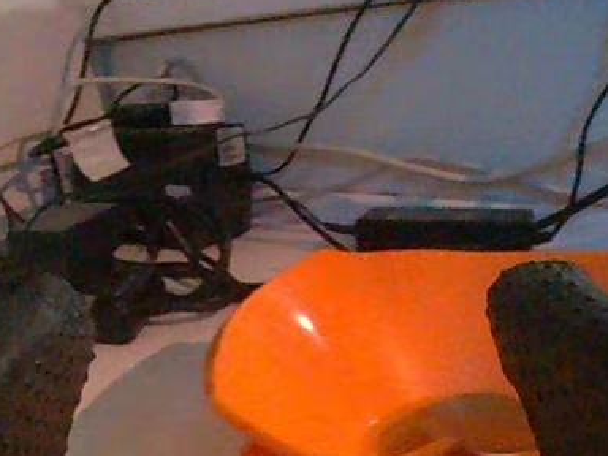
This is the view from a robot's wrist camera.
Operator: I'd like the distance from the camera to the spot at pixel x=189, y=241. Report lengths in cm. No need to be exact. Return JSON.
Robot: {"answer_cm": 46}
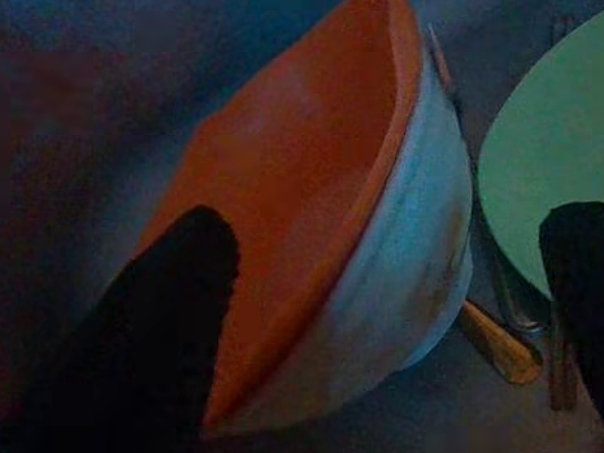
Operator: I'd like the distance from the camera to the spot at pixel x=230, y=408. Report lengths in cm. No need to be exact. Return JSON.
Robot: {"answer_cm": 12}
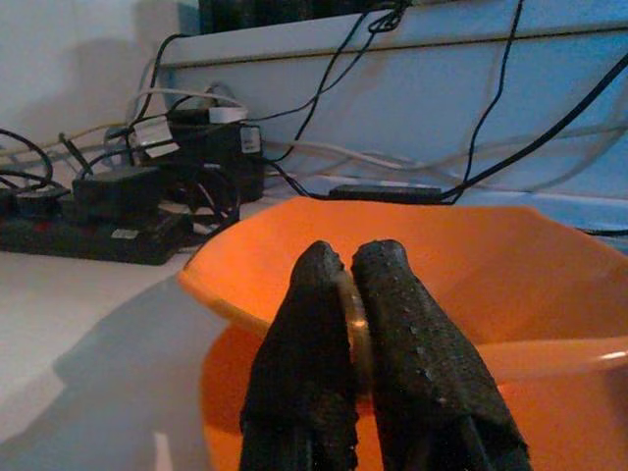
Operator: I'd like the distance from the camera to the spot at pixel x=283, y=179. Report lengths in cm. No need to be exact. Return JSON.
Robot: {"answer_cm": 57}
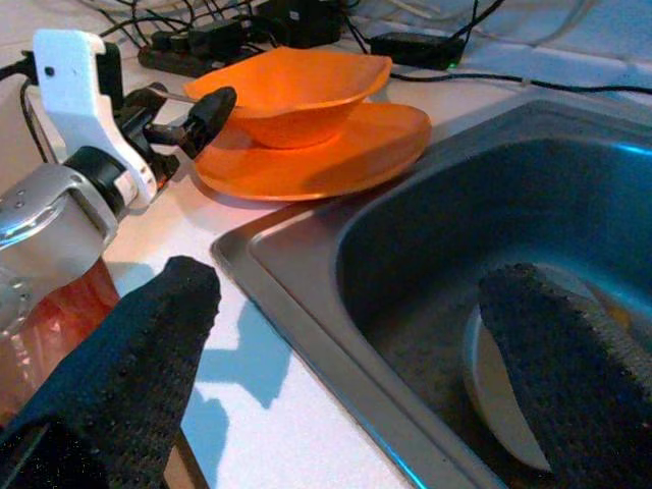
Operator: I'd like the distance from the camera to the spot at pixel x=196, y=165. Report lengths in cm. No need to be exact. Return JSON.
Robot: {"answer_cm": 38}
